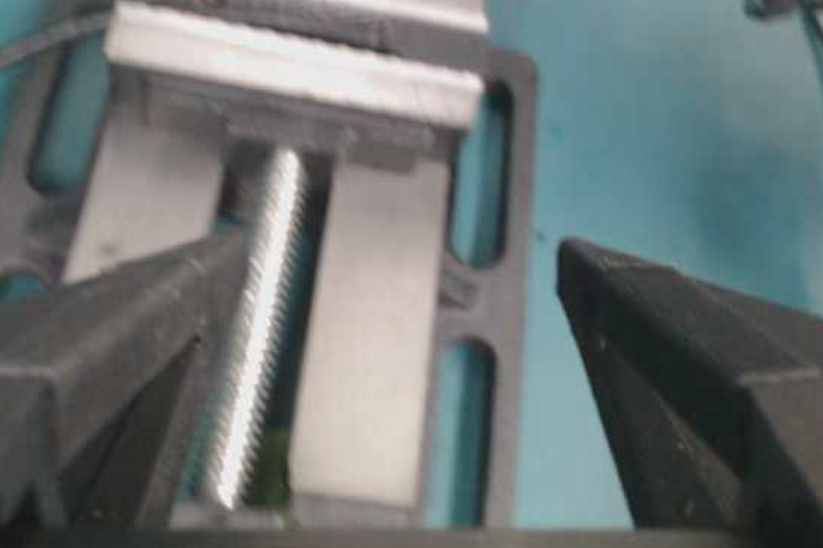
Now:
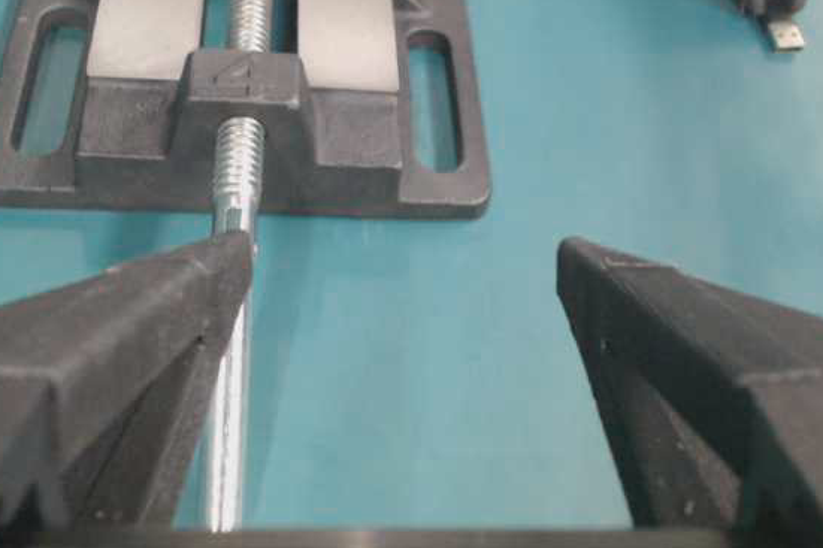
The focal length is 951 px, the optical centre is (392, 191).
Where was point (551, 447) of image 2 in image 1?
out of view
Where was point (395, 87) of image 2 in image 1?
[411, 498]
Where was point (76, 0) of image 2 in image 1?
[38, 259]
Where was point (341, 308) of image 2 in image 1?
out of view
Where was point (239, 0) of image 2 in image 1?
[229, 382]
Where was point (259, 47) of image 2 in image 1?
[242, 480]
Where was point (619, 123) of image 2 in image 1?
hidden
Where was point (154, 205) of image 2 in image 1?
out of view
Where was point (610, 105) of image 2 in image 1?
hidden
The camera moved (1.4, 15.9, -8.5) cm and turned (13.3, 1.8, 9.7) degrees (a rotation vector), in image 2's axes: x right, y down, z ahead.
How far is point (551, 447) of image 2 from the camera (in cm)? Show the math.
In image 1: out of view, so can't triangulate
Estimated depth ≈ 25.8 cm
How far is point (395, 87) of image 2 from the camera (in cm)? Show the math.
In image 1: (411, 498)
Lens distortion: small
Corrected for the turn = (411, 498) rotated by (-13.3, -1.8, -9.7) degrees = (459, 759)
Disparity in y = 759 - 87 = 672 px
Pixels from centre = 759 - 191 = 568 px
Depth = (focal length × move down - pixels from centre × move ahead) / disparity = (951 × 15.9 - 568 × (-8.5)) / 672 = (15120.9 - (-4828)) / 672 = 19948.9 / 672 = 29.7 cm
